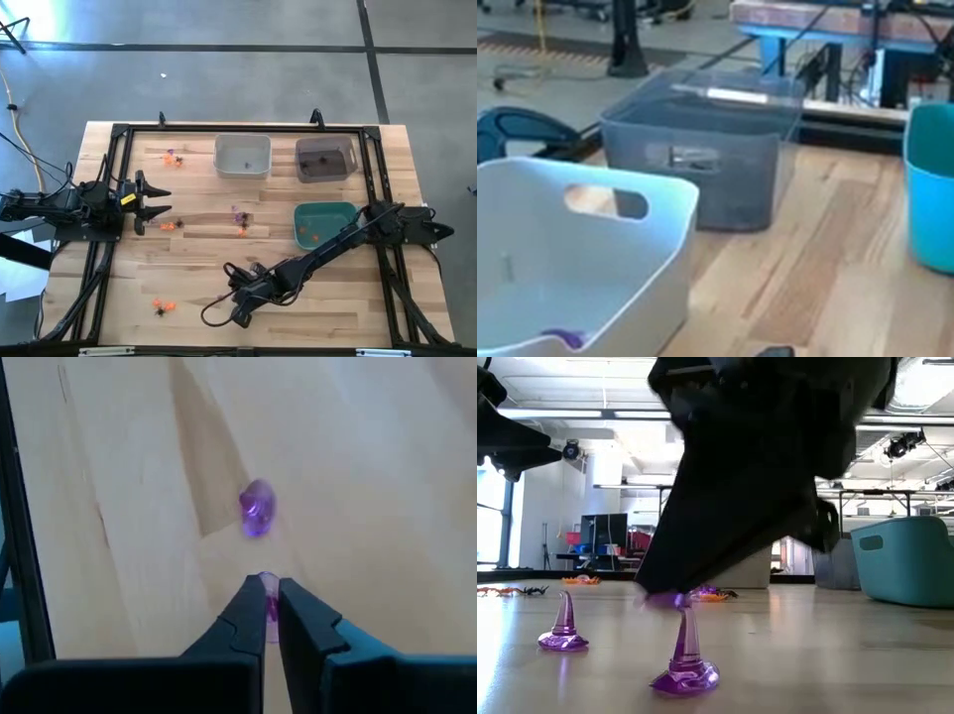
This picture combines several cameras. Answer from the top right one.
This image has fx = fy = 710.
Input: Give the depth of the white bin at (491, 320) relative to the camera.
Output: Approximately 44.9cm.
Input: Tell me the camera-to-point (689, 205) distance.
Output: Approximately 42.5cm.
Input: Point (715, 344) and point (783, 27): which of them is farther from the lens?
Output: Point (783, 27).
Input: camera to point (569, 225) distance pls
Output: Approximately 47.9cm.
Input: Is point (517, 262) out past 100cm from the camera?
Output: No.
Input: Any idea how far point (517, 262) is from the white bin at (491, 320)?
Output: Approximately 5.0cm.
